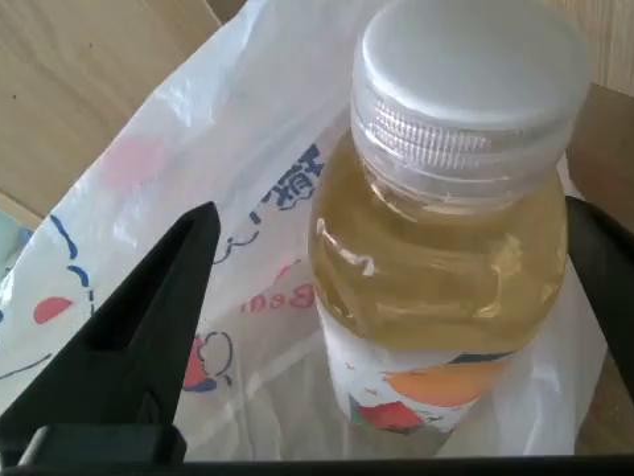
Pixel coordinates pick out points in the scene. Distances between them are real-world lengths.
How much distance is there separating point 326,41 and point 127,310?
0.107 metres

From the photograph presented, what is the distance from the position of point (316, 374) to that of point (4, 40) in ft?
1.202

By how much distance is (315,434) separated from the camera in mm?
198

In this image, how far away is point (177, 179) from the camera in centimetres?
15.8

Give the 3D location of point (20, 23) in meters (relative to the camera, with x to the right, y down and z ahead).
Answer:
(-0.234, -0.170, 0.360)

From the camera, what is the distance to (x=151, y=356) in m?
0.086

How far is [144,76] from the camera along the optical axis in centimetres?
41.1

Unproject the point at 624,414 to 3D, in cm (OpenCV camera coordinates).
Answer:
(11.6, 6.7, 15.4)

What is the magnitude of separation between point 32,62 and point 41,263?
30.3 centimetres

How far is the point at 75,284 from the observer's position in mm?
160

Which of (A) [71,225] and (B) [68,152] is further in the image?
(B) [68,152]

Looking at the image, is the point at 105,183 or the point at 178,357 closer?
the point at 178,357

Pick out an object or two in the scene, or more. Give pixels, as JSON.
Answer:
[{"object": "bottle", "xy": [440, 265]}]

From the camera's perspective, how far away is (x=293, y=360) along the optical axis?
22.3 centimetres

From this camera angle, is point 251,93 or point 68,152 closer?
point 251,93

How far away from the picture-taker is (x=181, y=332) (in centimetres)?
10.0

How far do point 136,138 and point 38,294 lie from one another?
0.064 m

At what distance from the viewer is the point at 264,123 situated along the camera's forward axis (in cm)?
15.7
